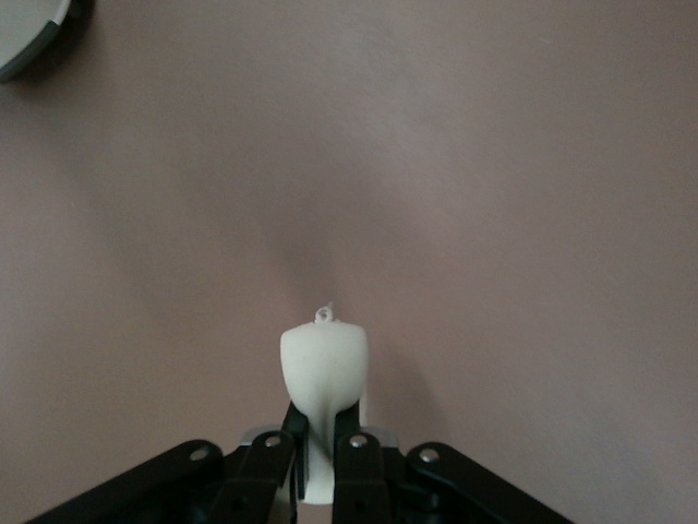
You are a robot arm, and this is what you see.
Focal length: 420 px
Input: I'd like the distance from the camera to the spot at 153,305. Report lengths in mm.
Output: 299
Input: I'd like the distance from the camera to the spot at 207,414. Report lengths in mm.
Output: 291
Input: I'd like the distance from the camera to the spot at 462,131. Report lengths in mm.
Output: 247
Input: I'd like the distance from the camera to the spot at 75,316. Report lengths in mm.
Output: 315
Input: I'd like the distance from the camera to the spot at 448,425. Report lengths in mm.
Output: 253
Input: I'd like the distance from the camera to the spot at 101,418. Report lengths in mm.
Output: 312
